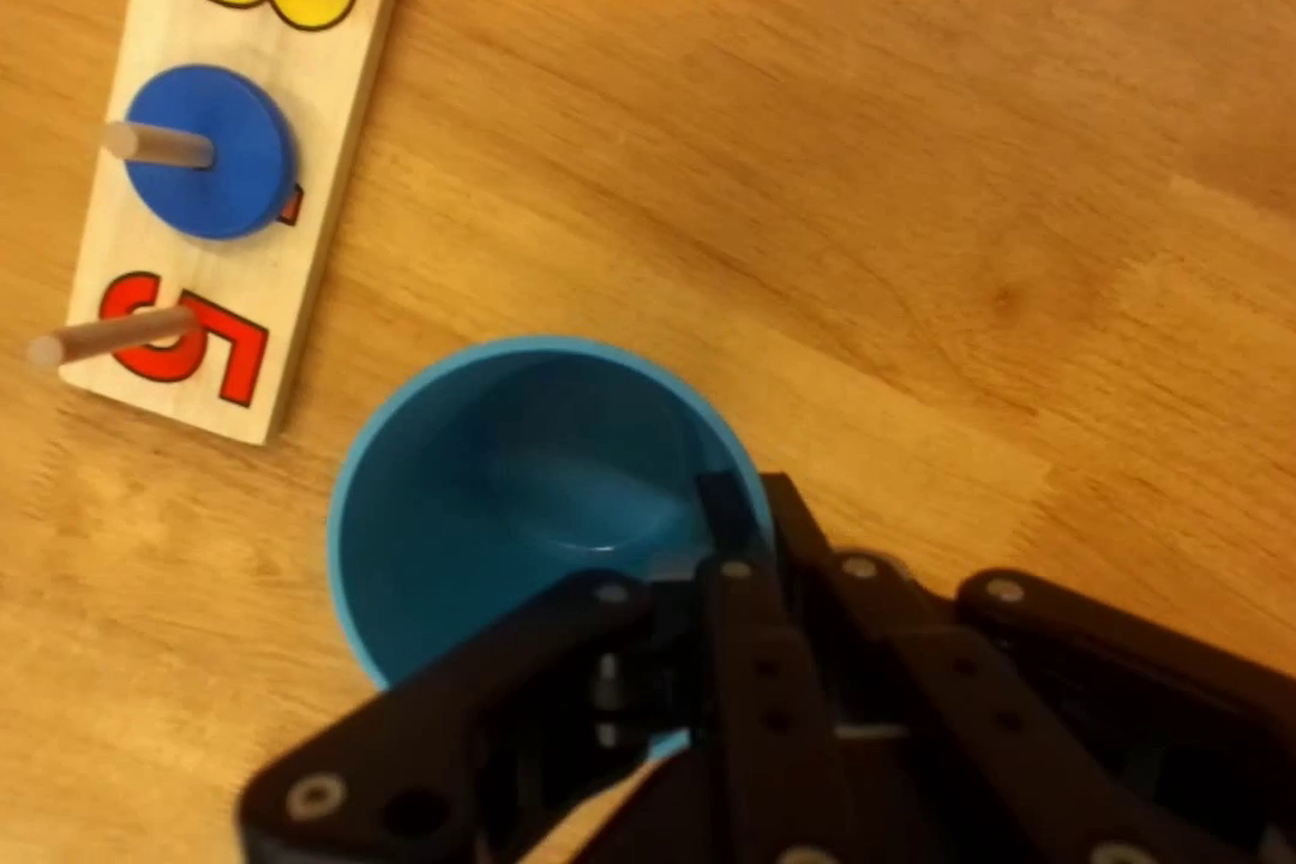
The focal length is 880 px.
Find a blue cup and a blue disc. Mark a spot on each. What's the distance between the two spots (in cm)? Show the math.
Blue cup: at (528, 460), depth ≈ 22.3 cm
Blue disc: at (219, 202), depth ≈ 20.6 cm
Difference in the image plane ≈ 9.4 cm
Depth difference = 22.3 − 20.6 = 1.7 cm
Straight-line distance = √(difference in the image plane² + depth difference²) = √(9.4² + 1.7²) = 9.6 cm
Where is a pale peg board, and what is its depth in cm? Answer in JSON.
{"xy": [251, 274], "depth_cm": 21.8}
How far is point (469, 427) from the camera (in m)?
0.21
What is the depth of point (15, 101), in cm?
22.0
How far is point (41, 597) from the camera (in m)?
0.25
